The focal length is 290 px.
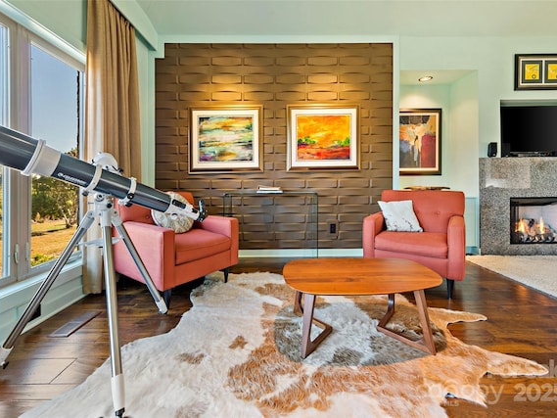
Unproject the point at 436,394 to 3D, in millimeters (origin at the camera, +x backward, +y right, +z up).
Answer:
(-1152, 628, -741)

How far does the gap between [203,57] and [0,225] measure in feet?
9.12

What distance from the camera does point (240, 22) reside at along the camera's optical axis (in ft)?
10.7

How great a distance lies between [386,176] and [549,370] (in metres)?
2.60

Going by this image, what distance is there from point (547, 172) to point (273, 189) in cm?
345

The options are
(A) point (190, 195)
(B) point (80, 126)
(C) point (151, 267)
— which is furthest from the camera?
(A) point (190, 195)

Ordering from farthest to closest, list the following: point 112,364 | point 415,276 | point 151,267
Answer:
point 151,267, point 415,276, point 112,364

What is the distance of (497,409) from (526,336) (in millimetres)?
793

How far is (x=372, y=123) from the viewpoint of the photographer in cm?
362

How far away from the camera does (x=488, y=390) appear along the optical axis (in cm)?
120

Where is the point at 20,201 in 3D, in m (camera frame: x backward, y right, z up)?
(-1.87, -1.70, 0.05)

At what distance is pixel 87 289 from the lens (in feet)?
7.47

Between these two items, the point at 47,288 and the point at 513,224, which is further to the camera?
the point at 513,224

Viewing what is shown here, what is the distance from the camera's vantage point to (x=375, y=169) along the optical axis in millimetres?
3643

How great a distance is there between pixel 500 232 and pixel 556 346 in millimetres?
2525

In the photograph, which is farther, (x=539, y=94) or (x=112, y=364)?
(x=539, y=94)

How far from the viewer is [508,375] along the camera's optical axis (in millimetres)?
1286

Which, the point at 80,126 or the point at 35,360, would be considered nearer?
the point at 35,360

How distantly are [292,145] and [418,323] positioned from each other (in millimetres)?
2452

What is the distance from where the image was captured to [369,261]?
185 cm

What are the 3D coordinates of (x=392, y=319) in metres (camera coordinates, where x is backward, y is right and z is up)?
(-1.82, 0.72, -0.70)

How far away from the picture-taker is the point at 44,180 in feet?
6.86

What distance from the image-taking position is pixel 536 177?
3641 mm
